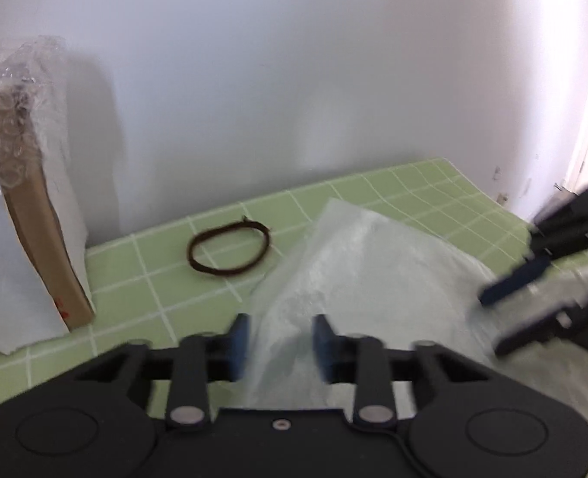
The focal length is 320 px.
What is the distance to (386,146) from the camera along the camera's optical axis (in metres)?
0.355

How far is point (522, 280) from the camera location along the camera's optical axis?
0.179 metres

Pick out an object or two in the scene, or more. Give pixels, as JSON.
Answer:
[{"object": "bag", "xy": [368, 270]}, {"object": "brown elastic band", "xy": [229, 253]}]

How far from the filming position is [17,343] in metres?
0.129

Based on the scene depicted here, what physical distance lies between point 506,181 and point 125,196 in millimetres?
775

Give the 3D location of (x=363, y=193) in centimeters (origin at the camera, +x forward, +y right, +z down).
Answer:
(30.1, 6.6, -4.3)

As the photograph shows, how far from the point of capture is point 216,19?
188mm

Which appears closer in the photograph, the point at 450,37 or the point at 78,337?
the point at 78,337

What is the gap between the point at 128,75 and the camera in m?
0.179

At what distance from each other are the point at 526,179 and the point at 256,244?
34.78 inches

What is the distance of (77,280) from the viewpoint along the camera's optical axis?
147mm

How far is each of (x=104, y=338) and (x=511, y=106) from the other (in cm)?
70.1

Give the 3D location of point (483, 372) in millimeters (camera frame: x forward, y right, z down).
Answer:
(68, 50, 35)

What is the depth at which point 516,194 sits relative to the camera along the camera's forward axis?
0.739m

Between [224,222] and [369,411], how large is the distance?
0.685ft

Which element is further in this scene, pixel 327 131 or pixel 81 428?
pixel 327 131

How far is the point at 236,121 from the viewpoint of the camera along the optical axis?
0.804 feet

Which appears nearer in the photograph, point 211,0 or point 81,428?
point 81,428
